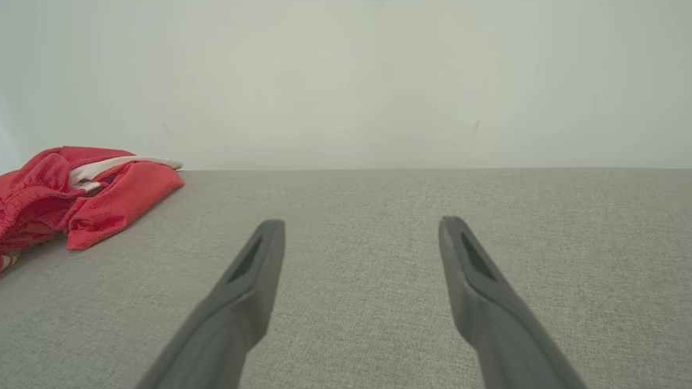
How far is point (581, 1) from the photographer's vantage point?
43.1 centimetres

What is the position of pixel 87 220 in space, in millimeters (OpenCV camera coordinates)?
(-260, 26, 406)

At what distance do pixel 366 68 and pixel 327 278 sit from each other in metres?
0.388

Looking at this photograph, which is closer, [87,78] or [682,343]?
[682,343]

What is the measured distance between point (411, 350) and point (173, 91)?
697mm

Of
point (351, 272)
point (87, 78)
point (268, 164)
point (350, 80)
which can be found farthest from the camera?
point (87, 78)

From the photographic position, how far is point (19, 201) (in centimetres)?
37.9

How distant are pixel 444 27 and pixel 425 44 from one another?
0.102 feet

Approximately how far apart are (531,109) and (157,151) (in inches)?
28.10

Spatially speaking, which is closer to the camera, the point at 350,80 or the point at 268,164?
the point at 350,80

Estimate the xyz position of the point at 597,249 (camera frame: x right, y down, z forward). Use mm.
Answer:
(172, 37, 244)

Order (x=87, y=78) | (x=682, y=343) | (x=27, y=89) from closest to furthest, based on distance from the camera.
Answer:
1. (x=682, y=343)
2. (x=87, y=78)
3. (x=27, y=89)

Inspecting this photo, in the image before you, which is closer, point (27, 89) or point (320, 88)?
point (320, 88)

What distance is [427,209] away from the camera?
1.109ft

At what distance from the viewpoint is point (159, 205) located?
1.551 ft

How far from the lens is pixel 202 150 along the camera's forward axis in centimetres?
77.8

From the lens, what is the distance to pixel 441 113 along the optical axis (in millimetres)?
556

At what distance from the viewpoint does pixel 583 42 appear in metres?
0.447

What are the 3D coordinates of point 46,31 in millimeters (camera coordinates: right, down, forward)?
(-588, -323, 806)

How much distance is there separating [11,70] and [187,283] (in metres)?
0.932

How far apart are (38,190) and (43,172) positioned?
3.5 cm

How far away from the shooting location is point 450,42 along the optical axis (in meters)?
0.512

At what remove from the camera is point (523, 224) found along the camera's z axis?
287mm
